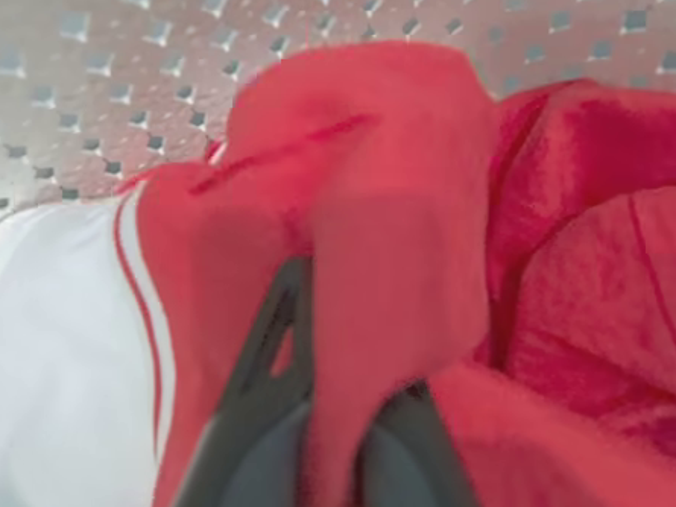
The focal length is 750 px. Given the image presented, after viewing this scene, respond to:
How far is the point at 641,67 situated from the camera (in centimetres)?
16.8

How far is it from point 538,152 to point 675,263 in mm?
40

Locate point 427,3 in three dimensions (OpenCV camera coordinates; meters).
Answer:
(0.021, -0.057, 0.170)

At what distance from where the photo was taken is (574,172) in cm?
16.5

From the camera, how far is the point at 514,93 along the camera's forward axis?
0.20m

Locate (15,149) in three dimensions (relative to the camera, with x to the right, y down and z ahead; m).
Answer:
(-0.063, -0.021, 0.144)

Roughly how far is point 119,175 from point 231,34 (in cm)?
4.8

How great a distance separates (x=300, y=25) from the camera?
16.0cm

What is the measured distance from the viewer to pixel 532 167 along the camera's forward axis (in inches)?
6.67

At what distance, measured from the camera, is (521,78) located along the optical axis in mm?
194

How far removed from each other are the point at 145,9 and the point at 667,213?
0.342 ft

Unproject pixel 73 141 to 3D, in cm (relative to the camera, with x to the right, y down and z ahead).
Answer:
(-5.5, -2.4, 15.4)

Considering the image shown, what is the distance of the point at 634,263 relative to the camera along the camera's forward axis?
14.9cm

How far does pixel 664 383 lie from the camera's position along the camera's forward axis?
150mm

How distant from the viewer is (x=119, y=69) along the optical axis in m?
0.14
